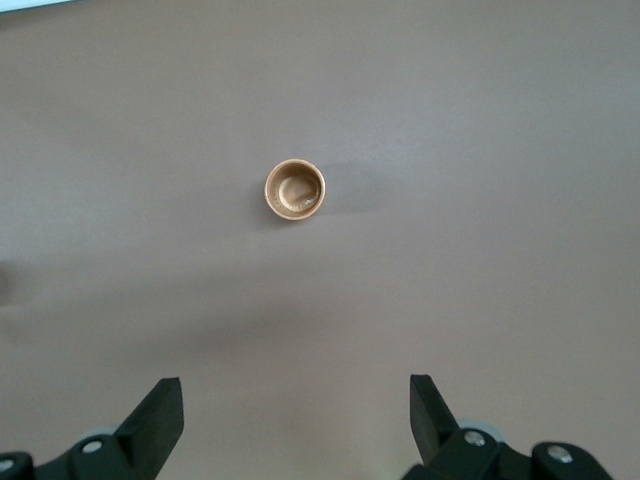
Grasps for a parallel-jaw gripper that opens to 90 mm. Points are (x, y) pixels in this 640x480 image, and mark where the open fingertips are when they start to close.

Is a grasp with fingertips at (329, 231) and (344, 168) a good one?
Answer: No

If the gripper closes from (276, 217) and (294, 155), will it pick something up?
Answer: Yes

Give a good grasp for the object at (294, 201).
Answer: [[268, 209], [308, 158]]

